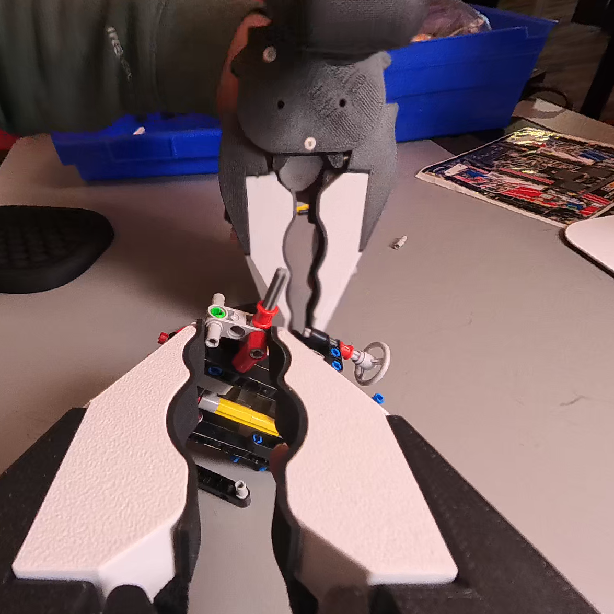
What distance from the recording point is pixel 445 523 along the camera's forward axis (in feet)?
0.23

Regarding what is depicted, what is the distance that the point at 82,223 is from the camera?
1.266 feet

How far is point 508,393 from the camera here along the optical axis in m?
0.26

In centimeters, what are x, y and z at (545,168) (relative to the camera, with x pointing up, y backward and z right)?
(13.4, -50.7, 23.4)

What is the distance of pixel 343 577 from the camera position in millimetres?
63

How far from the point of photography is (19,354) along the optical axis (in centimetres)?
27.1

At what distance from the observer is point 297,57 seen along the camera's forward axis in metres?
0.22

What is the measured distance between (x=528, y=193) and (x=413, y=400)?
300 millimetres

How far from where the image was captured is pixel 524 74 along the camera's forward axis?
56.5 cm

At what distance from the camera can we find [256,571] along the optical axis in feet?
0.55

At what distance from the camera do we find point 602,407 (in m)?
0.25

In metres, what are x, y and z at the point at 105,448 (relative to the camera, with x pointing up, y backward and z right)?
(-0.028, -0.075, -0.041)

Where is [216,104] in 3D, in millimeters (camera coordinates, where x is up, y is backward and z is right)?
(128, -291, -64)

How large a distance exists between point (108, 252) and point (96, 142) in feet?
0.53
